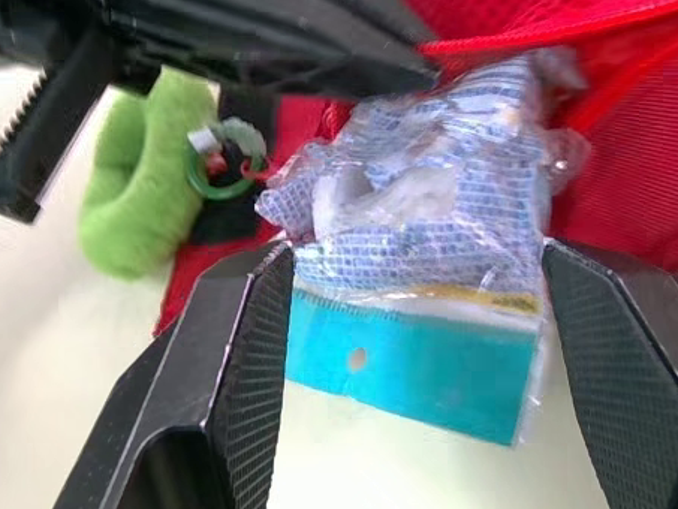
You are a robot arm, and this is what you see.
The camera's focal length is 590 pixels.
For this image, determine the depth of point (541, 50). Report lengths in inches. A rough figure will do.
5 in.
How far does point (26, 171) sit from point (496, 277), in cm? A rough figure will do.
11 cm.
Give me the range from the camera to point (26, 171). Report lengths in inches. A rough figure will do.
5 in.
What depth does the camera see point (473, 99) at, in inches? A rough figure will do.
5 in.
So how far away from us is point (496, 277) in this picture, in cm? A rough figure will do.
11 cm.
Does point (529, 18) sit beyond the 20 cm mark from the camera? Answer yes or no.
No.
